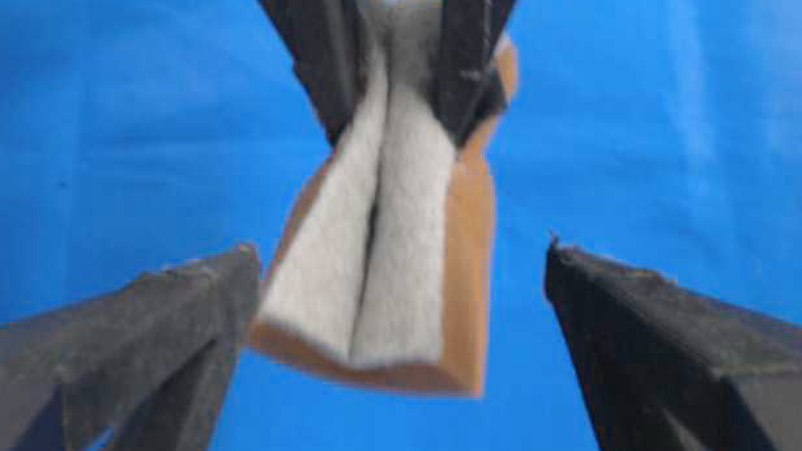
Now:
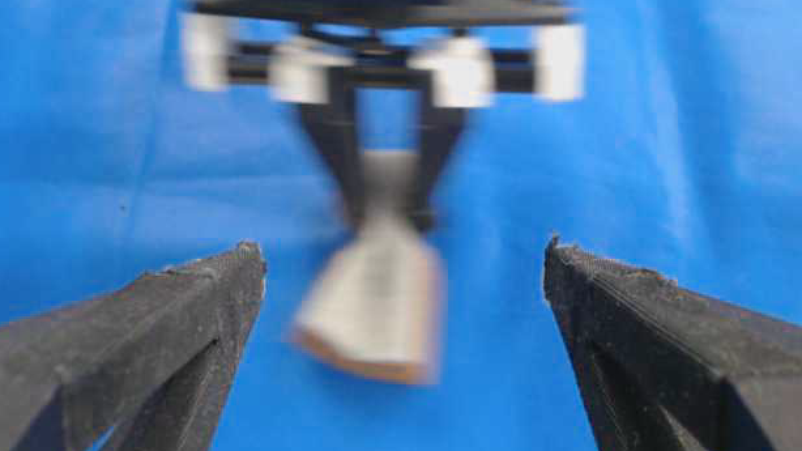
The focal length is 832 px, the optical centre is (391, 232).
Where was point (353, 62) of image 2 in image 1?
moved
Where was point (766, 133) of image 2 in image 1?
[800, 93]
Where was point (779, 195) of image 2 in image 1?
out of view
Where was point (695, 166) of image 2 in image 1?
[718, 133]
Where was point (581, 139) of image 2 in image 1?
[588, 98]
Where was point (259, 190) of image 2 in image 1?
[217, 161]
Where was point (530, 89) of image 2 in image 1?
moved
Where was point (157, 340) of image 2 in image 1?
on the gripper
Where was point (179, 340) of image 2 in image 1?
on the gripper
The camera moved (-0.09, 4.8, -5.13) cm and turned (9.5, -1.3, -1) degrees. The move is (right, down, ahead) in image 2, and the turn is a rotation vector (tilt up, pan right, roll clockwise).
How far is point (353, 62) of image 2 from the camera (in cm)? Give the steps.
Same point in image 1: it moved, so can't triangulate
Depth ≈ 28.4 cm
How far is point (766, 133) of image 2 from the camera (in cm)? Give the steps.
Same point in image 1: (800, 93)
Lens distortion: small
Without the rotation = (800, 93) rotated by (-9.5, 1.3, 1) degrees = (819, 239)
Shift in y = 239 − 133 = 106 px
Pixels from centre = 239 − 232 = 7 px
Depth = (focal length × move down − pixels from centre × move ahead) ÷ shift = (832 × 4.8 − 7 × (-5.13)) ÷ 106 = (3993.6 − (-35.91)) ÷ 106 = 4029.51 ÷ 106 = 38.0 cm
